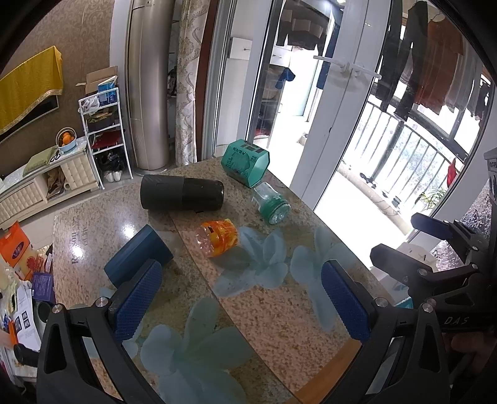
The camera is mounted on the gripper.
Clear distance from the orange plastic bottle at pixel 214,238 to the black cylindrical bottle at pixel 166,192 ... 6.2 cm
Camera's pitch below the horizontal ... 44 deg
